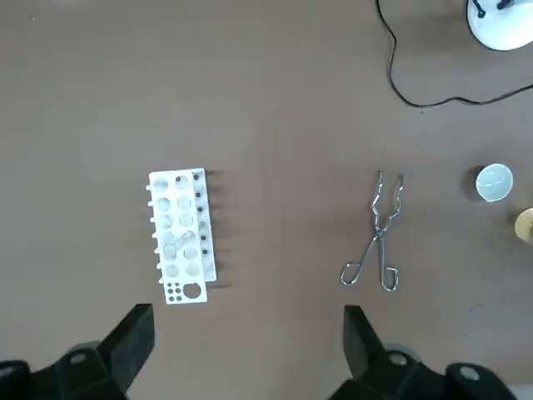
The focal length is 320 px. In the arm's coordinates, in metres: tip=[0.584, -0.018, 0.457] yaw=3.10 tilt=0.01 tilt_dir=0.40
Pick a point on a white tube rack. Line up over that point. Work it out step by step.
White tube rack: pixel (179, 237)
Where the gripper would land: (270, 199)
Offset right in the image ≈ -0.146 m
Offset up in the image ≈ -0.051 m
Image right, in the arm's axes = (cos(yaw), sin(yaw)) = (cos(3.10), sin(3.10)) = (-0.999, 0.042)
Image up, in the arm's axes = (-sin(yaw), cos(yaw)) = (-0.042, -0.999)
Move = offset right × image right + offset up × image up = -0.146 × (-0.999, 0.042) + (-0.051) × (-0.042, -0.999) = (0.148, 0.045) m
New position = tip + move = (0.584, -0.018) + (0.148, 0.045) = (0.732, 0.027) m
Distance to move = √(0.148² + 0.045²) = 0.155 m
Lined up before moving (within 0.02 m)? 0.155 ≥ 0.02, so no
